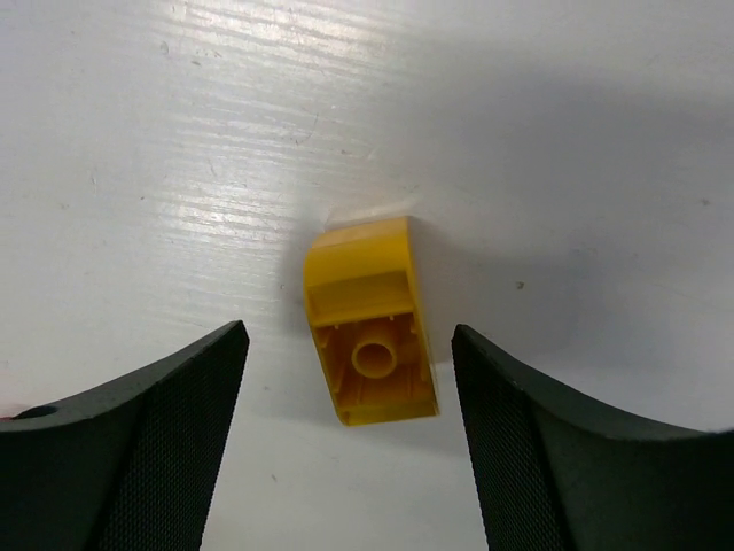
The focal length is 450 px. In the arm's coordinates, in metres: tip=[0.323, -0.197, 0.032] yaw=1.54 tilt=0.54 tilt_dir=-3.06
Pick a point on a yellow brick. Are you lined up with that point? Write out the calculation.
Yellow brick: at (367, 328)
Spot straight below the gripper: (347, 331)
Gap right in the image ~ 0.007 m
Gap up in the image ~ 0.006 m
Image right, in the arm's axes = (cos(yaw), sin(yaw)) = (cos(1.54), sin(1.54)) = (0.031, 1.000)
Image up, in the arm's axes = (-sin(yaw), cos(yaw)) = (-1.000, 0.031)
Move = gap right * image right + gap up * image up = 0.007 * (0.031, 1.000) + 0.006 * (-1.000, 0.031) = (-0.006, 0.007) m
New position = tip + move = (0.323, -0.197) + (-0.006, 0.007) = (0.317, -0.190) m
Length of the move = sqrt((-0.006)**2 + 0.007**2) = 0.009 m
Lined up (within 0.02 m)? 0.009 < 0.02, so yes
